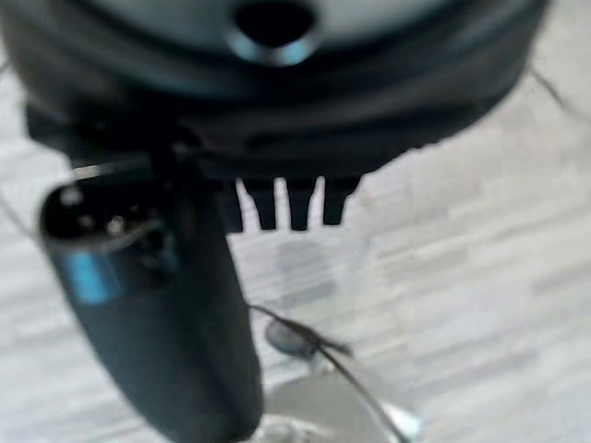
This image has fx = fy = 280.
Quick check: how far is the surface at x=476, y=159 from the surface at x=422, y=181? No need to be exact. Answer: 0.14 meters
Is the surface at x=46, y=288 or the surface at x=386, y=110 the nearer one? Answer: The surface at x=386, y=110
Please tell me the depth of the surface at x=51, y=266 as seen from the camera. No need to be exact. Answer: 0.06 meters
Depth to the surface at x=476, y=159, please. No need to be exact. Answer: 0.65 meters
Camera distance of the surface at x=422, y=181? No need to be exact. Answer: 0.65 meters
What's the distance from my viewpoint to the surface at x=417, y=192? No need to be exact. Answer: 0.65 meters
